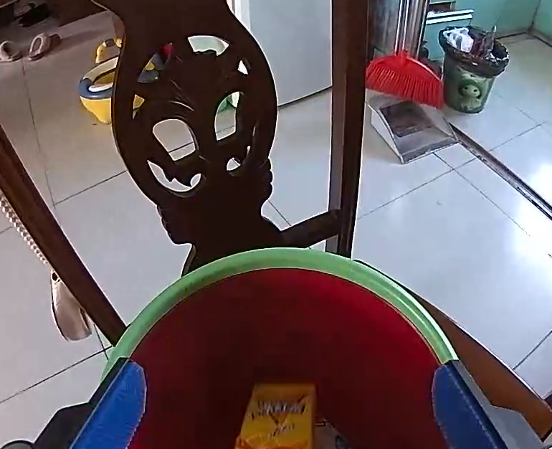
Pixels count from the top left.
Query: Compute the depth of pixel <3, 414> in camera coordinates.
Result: 87 centimeters
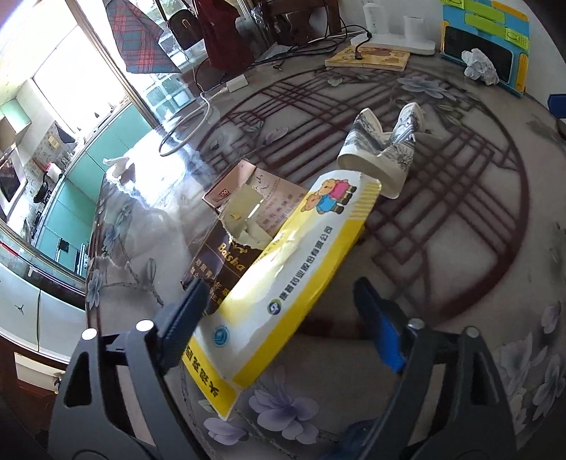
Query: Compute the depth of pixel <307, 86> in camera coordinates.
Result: 30 centimeters
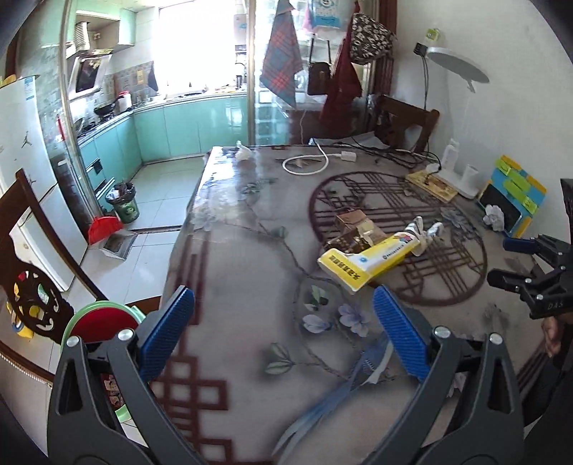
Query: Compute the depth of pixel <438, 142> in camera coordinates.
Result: 72 centimeters
